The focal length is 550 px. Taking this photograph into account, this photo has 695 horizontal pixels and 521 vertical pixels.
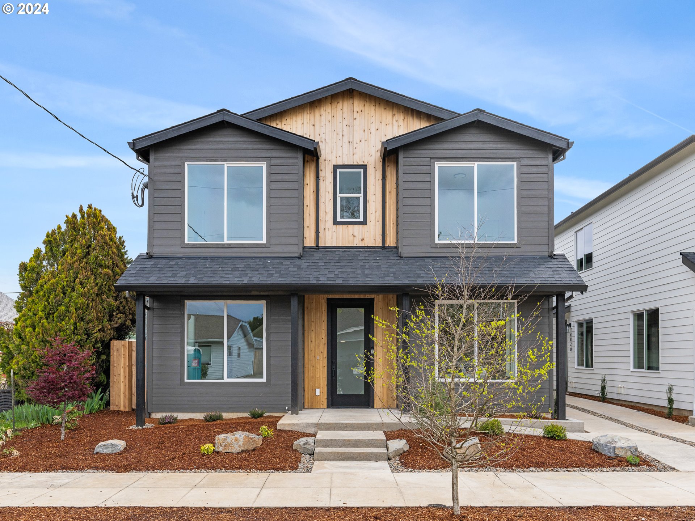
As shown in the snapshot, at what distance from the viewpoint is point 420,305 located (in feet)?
34.4

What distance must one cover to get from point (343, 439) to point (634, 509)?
410 cm

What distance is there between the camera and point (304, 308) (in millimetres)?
11367

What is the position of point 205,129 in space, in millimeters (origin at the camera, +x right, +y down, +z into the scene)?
(-2930, -2699, 11367)

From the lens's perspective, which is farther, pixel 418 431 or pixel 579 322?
pixel 579 322

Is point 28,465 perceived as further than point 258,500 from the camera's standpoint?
Yes

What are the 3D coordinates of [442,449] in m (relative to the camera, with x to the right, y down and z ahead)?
(1.37, 2.72, 7.96)

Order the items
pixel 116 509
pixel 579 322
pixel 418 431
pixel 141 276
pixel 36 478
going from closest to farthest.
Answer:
pixel 116 509, pixel 36 478, pixel 418 431, pixel 141 276, pixel 579 322

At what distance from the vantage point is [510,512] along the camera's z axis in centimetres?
566

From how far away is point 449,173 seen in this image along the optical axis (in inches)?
446

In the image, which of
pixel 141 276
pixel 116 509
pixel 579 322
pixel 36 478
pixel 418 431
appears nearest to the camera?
pixel 116 509

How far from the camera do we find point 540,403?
9.48 metres

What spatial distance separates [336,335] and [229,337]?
216 cm

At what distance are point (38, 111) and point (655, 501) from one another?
11.3m

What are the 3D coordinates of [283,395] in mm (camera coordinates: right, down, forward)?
(-1247, 2660, 10844)

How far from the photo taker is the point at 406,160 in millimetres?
11266

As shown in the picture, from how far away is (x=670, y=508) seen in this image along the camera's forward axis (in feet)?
19.3

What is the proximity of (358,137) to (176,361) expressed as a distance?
19.7 ft

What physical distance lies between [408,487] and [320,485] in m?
1.07

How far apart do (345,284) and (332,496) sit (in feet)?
14.8

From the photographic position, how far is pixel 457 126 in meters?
11.2

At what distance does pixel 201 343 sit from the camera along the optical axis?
1103 centimetres

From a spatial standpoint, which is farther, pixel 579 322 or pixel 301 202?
pixel 579 322
